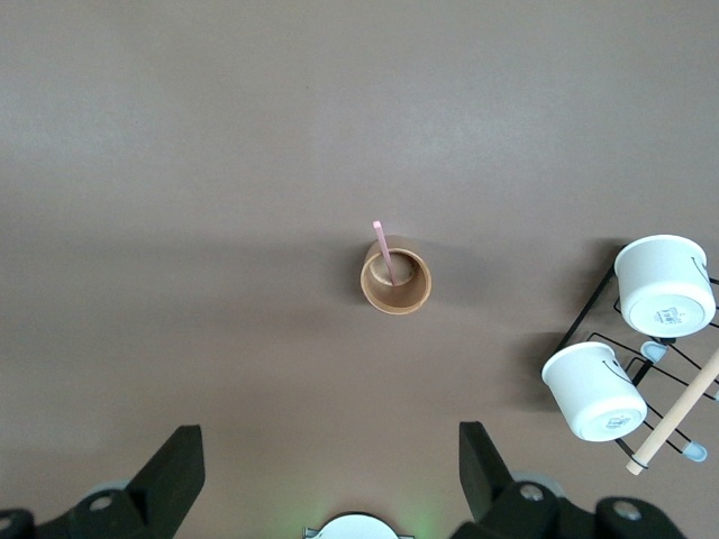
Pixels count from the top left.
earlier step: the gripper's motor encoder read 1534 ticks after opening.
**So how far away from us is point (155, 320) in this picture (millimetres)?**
661 mm

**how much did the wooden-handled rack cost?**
can't tell from a photo

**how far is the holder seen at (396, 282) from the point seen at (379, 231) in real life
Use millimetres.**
109 mm

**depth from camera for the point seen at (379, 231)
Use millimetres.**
513 mm

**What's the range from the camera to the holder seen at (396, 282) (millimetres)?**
600 mm

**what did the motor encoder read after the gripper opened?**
1534 ticks

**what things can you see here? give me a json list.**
["tan cup", "pink stick", "white mug", "white mug", "black wire rack with wooden handle", "black gripper fingers", "white rounded object at the bottom edge"]

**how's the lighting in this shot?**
it's fairly dim and soft, with blurry shadows on the surface.

